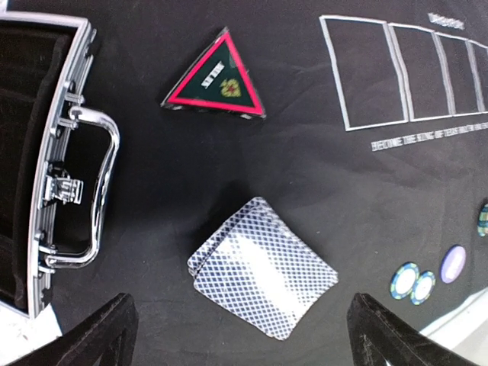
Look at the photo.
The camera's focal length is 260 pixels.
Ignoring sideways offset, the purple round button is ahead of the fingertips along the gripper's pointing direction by 4.1 in.
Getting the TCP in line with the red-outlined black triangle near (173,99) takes 1.7 in to the left and 2.6 in up.
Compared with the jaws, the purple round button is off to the right.
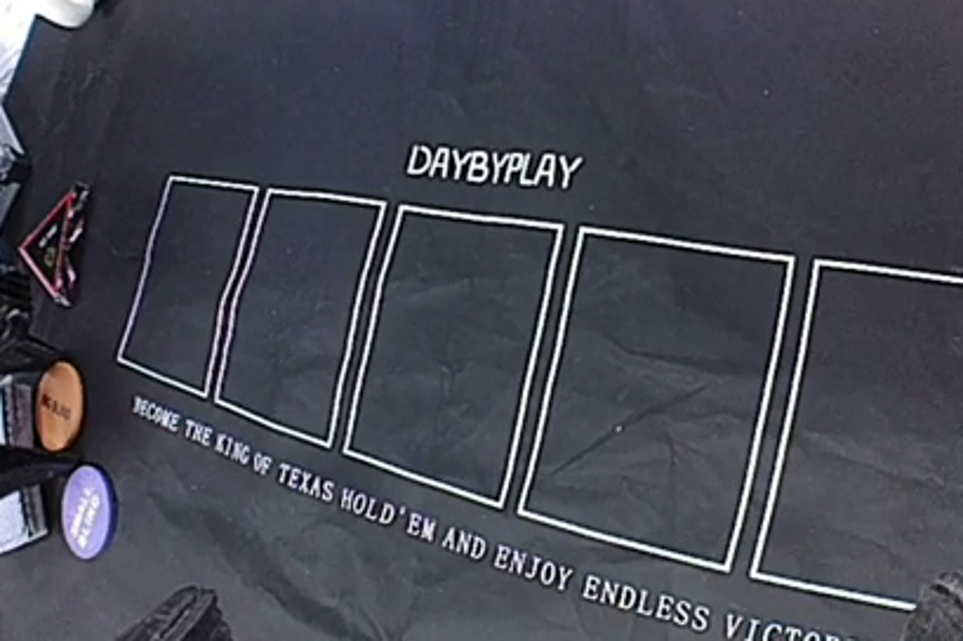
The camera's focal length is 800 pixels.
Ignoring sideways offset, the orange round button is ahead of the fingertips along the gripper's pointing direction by 9.1 in.
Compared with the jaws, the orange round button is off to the left.
